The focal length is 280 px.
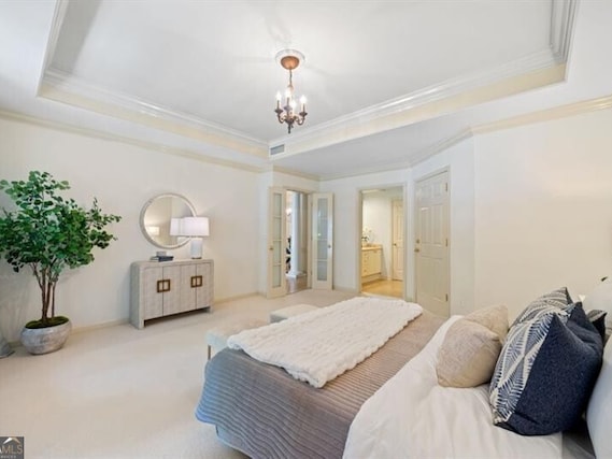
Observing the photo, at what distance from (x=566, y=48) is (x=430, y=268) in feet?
9.34

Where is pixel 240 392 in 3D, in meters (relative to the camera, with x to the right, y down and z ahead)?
(-0.32, 0.80, 1.38)

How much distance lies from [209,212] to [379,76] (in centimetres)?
316

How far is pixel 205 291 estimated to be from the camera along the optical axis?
409cm

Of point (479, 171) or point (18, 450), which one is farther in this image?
point (479, 171)

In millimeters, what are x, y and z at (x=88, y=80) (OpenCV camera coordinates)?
(-2087, -1435, 2678)

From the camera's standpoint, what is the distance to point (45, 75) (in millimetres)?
2515

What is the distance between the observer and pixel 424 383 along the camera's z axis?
117cm

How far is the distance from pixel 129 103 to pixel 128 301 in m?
2.44

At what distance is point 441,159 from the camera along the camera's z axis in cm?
390

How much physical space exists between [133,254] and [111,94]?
76.9 inches

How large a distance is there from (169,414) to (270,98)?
9.90 ft

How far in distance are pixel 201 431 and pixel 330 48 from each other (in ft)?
9.45

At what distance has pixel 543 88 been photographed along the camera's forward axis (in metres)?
2.43

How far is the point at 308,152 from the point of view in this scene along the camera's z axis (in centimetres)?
425

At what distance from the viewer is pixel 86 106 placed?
284cm

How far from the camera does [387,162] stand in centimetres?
490

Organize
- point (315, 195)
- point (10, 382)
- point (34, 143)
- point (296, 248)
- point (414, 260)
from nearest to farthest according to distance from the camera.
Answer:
point (10, 382) < point (34, 143) < point (414, 260) < point (315, 195) < point (296, 248)

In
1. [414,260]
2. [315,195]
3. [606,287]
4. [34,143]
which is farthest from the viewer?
[315,195]

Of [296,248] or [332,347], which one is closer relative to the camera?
[332,347]

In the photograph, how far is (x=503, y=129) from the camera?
3.04 metres

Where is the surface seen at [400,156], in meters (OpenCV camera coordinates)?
(1.50, -1.15, 4.49)

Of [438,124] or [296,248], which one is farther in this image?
[296,248]
